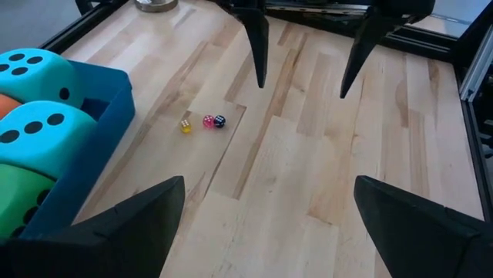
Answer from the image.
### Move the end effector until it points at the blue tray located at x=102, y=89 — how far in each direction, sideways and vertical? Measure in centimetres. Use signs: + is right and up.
(-23.3, +0.0)

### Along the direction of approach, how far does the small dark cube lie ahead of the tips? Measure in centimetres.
27.2

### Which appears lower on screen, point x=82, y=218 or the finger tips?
point x=82, y=218

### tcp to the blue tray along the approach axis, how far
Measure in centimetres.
28.1

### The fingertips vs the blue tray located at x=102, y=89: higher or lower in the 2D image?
lower

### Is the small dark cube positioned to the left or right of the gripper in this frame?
left

